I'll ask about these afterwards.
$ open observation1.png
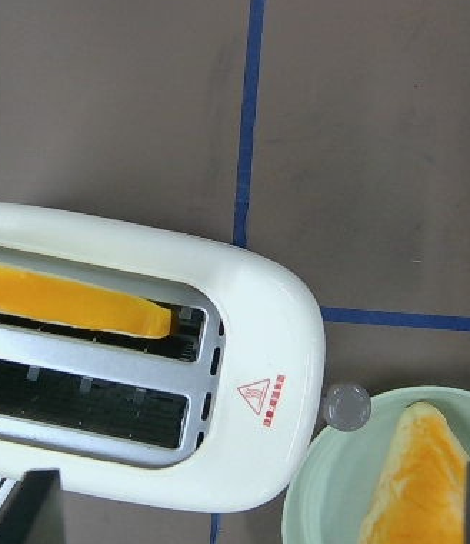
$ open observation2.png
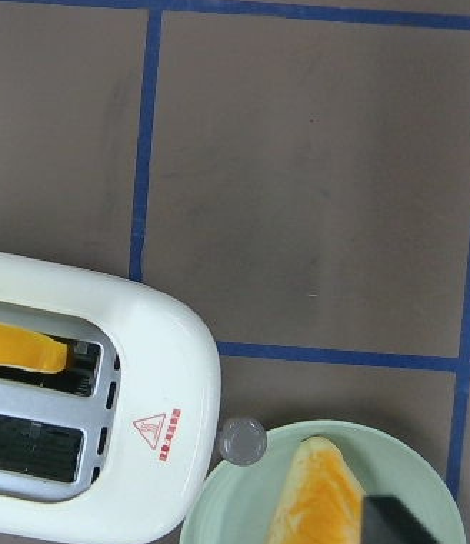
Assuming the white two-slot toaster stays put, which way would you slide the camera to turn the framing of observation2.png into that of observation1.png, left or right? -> Left.
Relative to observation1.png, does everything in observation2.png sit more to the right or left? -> Left.
